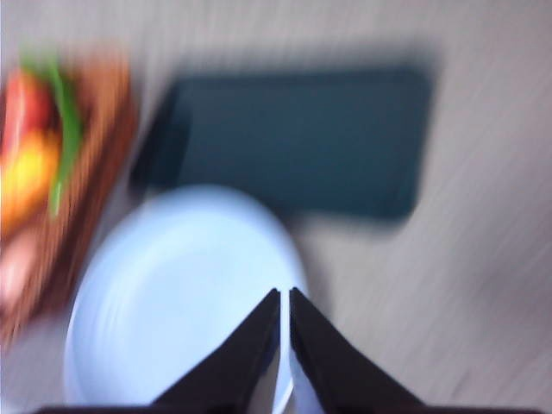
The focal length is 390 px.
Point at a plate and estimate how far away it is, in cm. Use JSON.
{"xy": [181, 272], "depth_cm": 32.3}
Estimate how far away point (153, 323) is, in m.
0.314
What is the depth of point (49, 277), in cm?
31.8
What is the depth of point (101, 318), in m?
0.322
